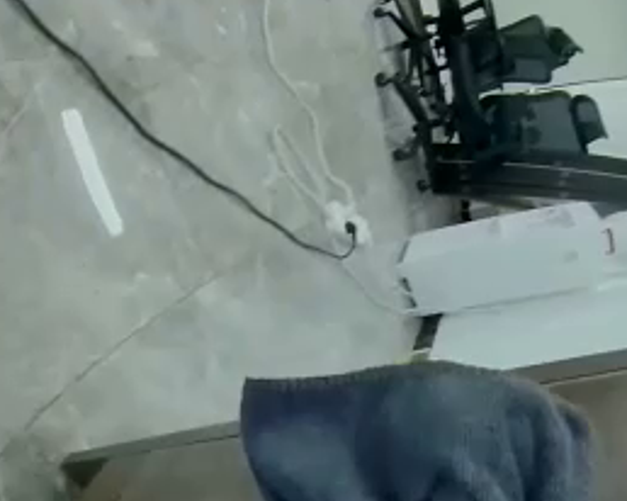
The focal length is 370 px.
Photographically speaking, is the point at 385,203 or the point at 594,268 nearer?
the point at 594,268

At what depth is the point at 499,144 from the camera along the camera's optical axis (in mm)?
1750

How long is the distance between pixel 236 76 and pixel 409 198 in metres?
1.214

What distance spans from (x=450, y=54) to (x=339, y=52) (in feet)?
2.200

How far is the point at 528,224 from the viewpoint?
1.315 meters

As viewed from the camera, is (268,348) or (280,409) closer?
(280,409)

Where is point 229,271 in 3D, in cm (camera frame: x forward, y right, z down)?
(72.5, -15.2, 3.4)

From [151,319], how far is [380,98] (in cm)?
160.2

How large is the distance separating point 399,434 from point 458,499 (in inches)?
1.11

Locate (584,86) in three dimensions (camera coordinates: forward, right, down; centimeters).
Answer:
(281.3, 222.3, -171.3)

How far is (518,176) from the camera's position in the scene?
217.1 cm

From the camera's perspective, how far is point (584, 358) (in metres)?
0.141

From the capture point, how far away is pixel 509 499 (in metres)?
0.072

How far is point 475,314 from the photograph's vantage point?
143.0cm

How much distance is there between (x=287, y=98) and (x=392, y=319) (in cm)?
78.2

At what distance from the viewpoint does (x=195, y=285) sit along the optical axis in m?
0.647

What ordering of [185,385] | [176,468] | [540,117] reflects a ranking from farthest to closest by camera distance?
[540,117]
[185,385]
[176,468]

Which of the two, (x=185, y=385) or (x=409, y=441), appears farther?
(x=185, y=385)

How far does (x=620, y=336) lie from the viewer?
0.851m

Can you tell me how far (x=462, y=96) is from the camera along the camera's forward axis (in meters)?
1.686

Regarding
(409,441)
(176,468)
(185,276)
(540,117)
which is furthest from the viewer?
(540,117)

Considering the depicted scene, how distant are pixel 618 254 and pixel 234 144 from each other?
53.21 inches

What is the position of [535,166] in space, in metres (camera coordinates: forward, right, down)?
(2.098, 1.317, -0.617)
